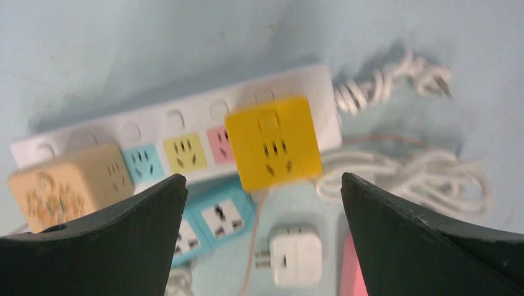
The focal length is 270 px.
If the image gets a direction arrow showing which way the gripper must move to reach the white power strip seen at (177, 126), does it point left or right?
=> Left
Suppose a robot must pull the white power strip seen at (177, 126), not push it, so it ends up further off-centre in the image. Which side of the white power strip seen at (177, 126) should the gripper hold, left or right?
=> Left
